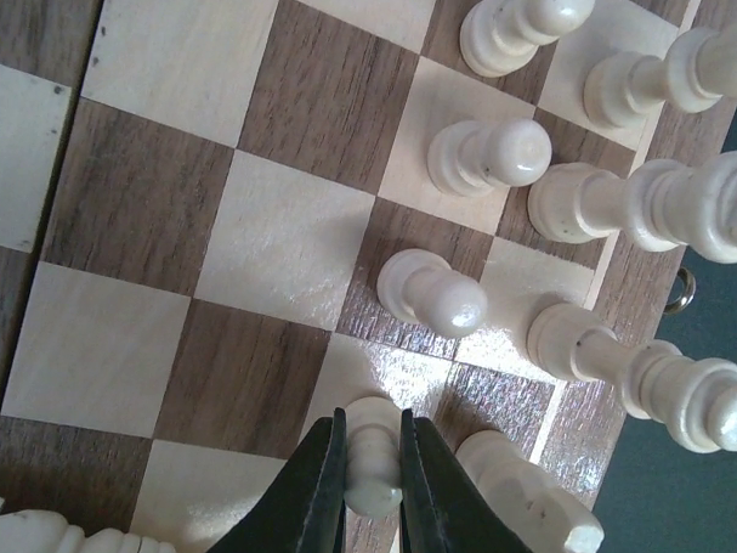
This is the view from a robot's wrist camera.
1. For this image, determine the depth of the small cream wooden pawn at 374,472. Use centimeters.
8.7
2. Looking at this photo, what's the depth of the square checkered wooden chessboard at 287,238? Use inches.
3.9
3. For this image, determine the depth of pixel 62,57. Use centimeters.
8.3
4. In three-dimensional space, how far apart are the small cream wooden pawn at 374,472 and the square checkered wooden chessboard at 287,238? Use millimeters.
48
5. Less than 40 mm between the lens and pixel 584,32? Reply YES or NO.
NO
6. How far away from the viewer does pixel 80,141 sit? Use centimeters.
8.6
